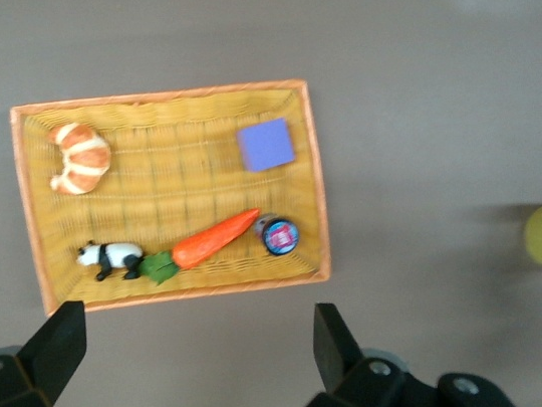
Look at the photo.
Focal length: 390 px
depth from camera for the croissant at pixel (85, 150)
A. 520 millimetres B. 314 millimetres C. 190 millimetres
A.
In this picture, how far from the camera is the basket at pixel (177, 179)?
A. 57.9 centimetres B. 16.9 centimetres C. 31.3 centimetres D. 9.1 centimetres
A.
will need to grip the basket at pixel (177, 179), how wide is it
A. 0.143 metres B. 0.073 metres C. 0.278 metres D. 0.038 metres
C.
